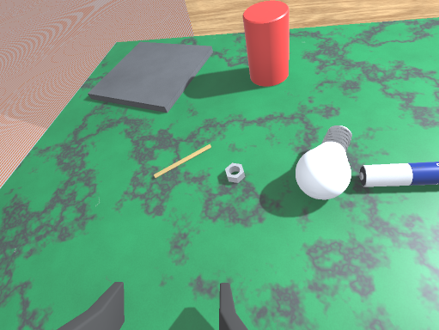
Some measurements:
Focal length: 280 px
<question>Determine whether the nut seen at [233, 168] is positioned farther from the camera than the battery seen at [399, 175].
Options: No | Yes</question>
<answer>Yes</answer>
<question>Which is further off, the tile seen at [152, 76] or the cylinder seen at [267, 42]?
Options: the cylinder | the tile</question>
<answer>the tile</answer>
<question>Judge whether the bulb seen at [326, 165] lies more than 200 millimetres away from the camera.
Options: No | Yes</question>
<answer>No</answer>
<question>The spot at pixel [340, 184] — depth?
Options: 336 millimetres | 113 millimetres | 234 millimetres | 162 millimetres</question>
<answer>162 millimetres</answer>
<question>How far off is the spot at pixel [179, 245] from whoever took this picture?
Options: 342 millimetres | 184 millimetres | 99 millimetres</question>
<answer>184 millimetres</answer>
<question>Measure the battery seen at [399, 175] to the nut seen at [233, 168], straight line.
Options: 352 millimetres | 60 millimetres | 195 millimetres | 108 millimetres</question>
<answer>108 millimetres</answer>
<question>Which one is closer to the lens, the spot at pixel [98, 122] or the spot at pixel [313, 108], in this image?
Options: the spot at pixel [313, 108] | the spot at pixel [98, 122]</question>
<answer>the spot at pixel [313, 108]</answer>
